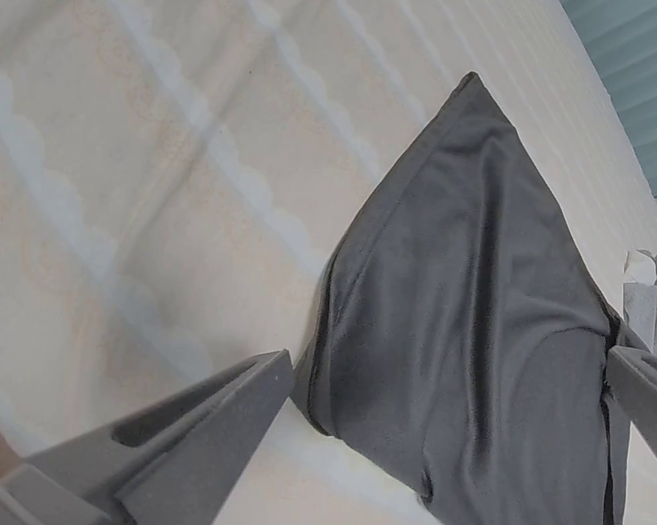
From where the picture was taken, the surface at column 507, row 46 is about 15 inches away.
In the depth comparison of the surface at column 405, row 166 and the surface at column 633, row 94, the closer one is the surface at column 405, row 166.
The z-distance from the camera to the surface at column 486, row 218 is 11 inches.
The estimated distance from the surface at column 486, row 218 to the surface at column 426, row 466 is 8 inches.
